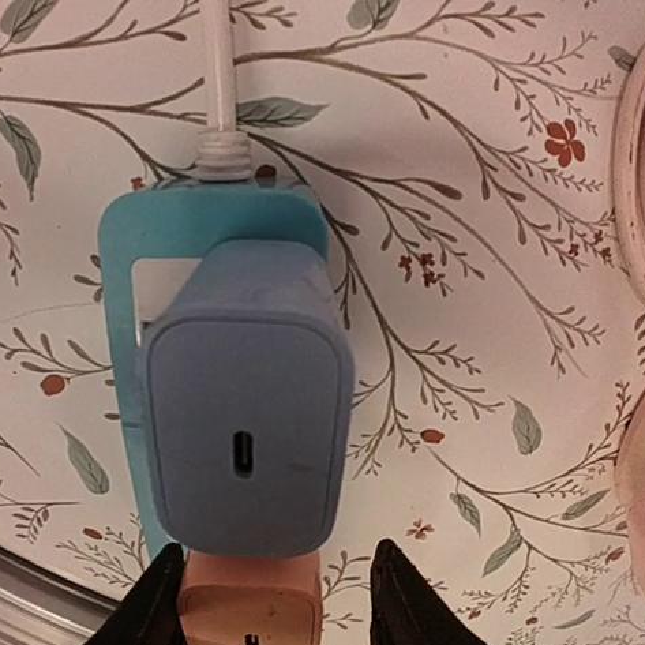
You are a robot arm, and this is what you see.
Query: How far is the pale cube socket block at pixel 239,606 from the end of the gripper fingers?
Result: 23 mm
